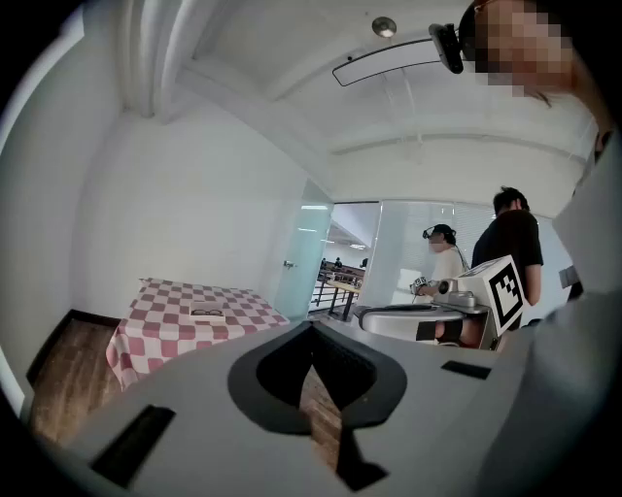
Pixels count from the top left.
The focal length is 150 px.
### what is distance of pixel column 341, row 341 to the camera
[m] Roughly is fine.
0.07 m

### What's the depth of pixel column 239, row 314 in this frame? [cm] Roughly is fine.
71 cm

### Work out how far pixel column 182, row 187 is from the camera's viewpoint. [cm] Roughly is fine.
110 cm

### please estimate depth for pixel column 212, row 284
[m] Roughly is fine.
1.47 m

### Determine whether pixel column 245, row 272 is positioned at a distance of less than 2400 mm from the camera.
yes

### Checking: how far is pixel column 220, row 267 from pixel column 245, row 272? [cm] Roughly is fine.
33 cm

